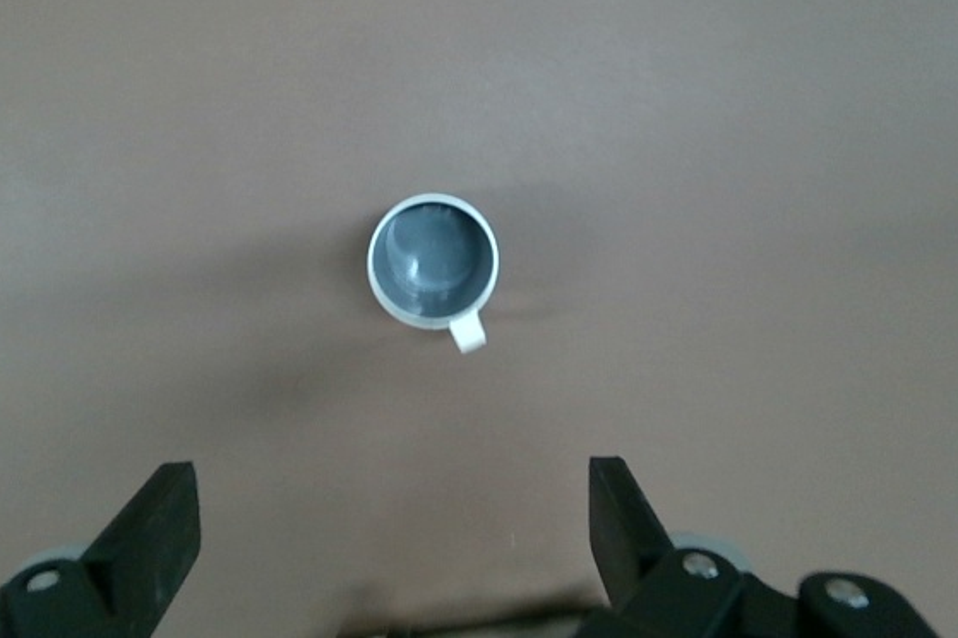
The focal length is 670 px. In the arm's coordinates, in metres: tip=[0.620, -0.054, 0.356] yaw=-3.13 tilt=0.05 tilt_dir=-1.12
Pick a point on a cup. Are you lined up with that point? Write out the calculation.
Cup: at (431, 247)
Spot straight below the gripper: (429, 276)
Error right in the picture ≈ 0.001 m
Error up in the picture ≈ 0.023 m
Picture right, in the arm's axes = (cos(yaw), sin(yaw)) = (cos(-3.13), sin(-3.13)) = (-1.000, -0.012)
Picture up, in the arm's axes = (-sin(yaw), cos(yaw)) = (0.012, -1.000)
Move = error right × picture right + error up × picture up = 0.001 × (-1.000, -0.012) + 0.023 × (0.012, -1.000) = (-0.001, -0.023) m
New position = tip + move = (0.620, -0.054) + (-0.001, -0.023) = (0.619, -0.077) m
Length of the move = √((-0.001)² + (-0.023)²) = 0.023 m
Lined up (within 0.02 m)? 0.023 ≥ 0.02, so no
